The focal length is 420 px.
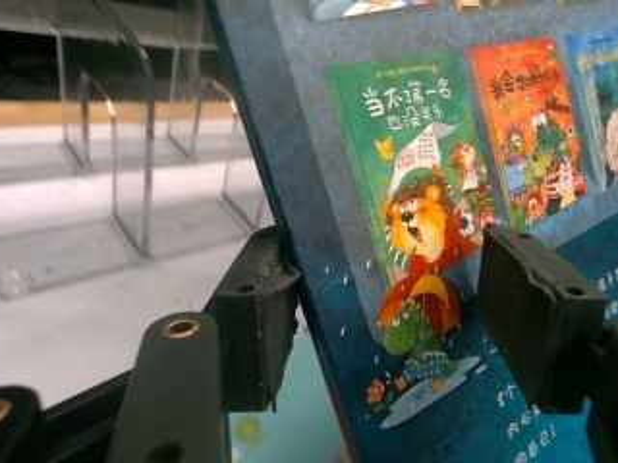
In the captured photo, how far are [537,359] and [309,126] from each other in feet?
0.20

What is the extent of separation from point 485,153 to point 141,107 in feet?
0.56

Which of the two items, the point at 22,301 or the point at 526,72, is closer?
the point at 526,72

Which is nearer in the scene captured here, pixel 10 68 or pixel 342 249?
pixel 342 249

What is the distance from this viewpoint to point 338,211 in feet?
0.29

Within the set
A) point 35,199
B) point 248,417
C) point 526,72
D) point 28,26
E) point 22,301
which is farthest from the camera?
point 28,26

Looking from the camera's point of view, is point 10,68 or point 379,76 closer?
point 379,76

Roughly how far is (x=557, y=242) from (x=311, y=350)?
0.12 metres

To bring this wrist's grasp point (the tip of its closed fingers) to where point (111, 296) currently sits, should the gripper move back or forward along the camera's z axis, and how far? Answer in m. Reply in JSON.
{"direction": "forward", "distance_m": 0.125}

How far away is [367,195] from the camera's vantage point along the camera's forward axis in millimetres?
91

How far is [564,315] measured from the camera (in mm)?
63

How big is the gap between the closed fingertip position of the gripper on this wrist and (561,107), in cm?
7.6

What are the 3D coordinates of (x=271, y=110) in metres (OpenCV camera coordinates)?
(-0.007, -0.024, 0.084)

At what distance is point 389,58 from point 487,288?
0.185 ft

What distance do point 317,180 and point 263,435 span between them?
0.407 ft

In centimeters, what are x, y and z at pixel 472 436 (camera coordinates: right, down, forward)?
(4.0, 5.1, 10.0)

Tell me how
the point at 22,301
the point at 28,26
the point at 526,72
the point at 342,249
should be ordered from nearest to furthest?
1. the point at 342,249
2. the point at 526,72
3. the point at 22,301
4. the point at 28,26

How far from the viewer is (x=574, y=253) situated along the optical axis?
0.405 ft

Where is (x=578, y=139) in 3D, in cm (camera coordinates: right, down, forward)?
(8.7, -3.0, 12.8)

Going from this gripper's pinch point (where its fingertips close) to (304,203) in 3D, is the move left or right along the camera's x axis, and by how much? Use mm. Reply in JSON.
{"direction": "left", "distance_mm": 21}

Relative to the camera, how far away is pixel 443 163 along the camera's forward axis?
0.10 m

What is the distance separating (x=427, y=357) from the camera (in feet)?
0.32

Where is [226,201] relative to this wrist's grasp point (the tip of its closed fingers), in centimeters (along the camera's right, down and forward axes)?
(-8.3, -3.1, 21.9)

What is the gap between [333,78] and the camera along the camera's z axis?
8.9cm

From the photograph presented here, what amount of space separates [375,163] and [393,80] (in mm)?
20

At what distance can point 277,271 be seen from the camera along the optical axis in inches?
3.29

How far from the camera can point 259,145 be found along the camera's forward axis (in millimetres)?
83
